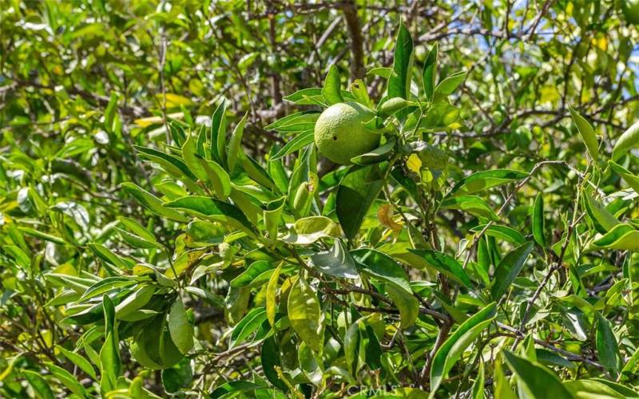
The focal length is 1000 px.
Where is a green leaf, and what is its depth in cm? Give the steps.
Location: (109, 349)
Endpoints: (107, 295), (109, 390)
Size in the image = √((109 − 107)² + (390 − 295)²) = 95 px
Physical size ≈ 8.2 cm
Distance from the camera = focal length × physical size / size in the image = 1000 × 8.2 / 95 = 86.3 cm
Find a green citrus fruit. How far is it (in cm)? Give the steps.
Location: (345, 132)
Endpoints: (319, 149), (374, 113)
Size in the image = √((374 − 319)² + (149 − 113)²) = 66 px
Physical size ≈ 5.9 cm
Distance from the camera = focal length × physical size / size in the image = 1000 × 5.9 / 66 = 89.4 cm
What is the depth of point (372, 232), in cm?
101.7
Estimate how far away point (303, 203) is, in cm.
87.5
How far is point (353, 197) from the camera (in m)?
0.917
